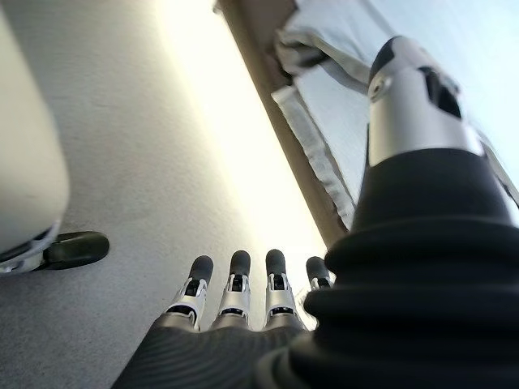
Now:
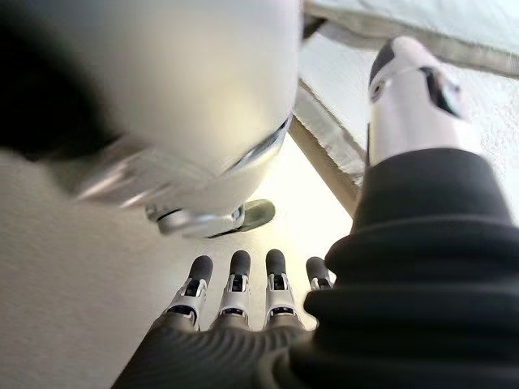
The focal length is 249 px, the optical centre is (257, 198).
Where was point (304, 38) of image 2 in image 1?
[310, 68]
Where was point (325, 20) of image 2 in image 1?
[329, 60]
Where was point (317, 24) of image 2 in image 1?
[322, 61]
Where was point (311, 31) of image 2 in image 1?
[317, 65]
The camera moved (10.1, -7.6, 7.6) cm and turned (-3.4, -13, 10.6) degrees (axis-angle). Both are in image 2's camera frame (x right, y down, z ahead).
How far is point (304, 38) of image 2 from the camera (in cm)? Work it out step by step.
Same point in image 1: (310, 68)
Lens distortion: small
Corrected for the turn = (310, 68) rotated by (3.4, 13, -10.6) degrees = (346, 25)
Shift in x = 346 − 304 = 42 px
Pixels from centre = 346 − 257 = 89 px
Depth = (focal length × move right − pixels from centre × move ahead) ÷ shift = (249 × 10.1 − 89 × 7.6) ÷ 42 = (2514.9 − 676.4) ÷ 42 = 1838.5 ÷ 42 = 43.8 cm
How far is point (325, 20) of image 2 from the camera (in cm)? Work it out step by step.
Same point in image 1: (329, 60)
Lens distortion: small
Corrected for the turn = (329, 60) rotated by (3.4, 13, -10.6) degrees = (367, 9)
Shift in x = 367 − 325 = 42 px
Pixels from centre = 367 − 257 = 110 px
Depth = (focal length × move right − pixels from centre × move ahead) ÷ shift = (249 × 10.1 − 110 × 7.6) ÷ 42 = (2514.9 − 836) ÷ 42 = 1678.9 ÷ 42 = 40.0 cm
